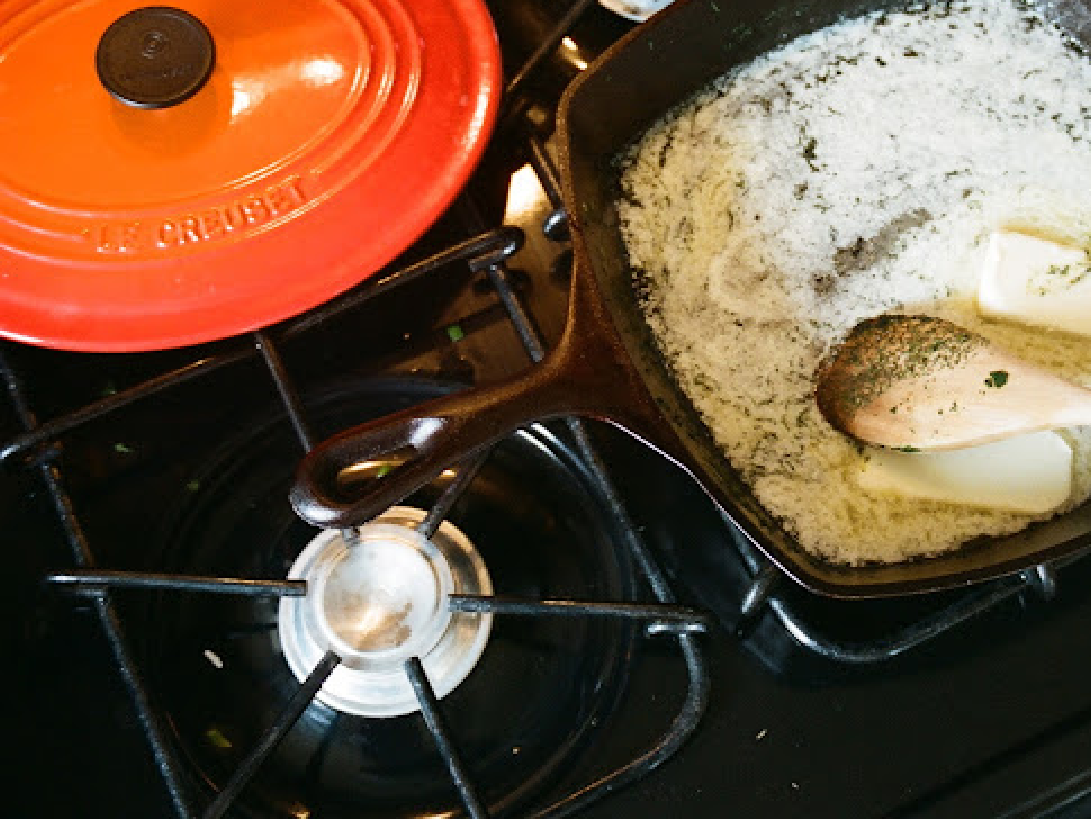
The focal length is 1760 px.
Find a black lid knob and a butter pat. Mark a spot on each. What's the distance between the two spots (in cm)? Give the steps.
Black lid knob: pixel (156, 57), depth ≈ 65.2 cm
Butter pat: pixel (1080, 293), depth ≈ 71.7 cm
Offset across the image ≈ 36.5 cm
Depth offset = 71.7 - 65.2 = 6.5 cm
Straight-line distance = sqrt(offset across the image^2 + depth offset^2) = sqrt(36.5^2 + 6.5^2) = 37.1 cm
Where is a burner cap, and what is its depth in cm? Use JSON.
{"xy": [385, 613], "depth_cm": 63.4}
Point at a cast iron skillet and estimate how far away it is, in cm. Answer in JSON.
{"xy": [806, 3], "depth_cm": 75.1}
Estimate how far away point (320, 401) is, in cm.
68.6
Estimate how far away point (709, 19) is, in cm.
72.1
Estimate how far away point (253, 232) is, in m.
0.658
